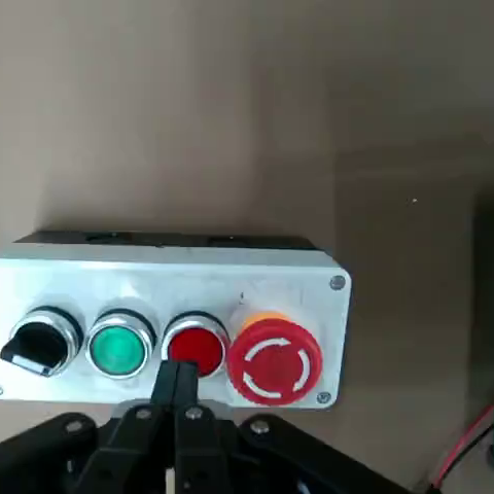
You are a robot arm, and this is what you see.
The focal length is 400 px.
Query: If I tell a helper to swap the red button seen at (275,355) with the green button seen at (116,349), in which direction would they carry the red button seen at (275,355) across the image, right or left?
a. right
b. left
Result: b
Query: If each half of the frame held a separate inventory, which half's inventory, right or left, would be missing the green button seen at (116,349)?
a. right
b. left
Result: a
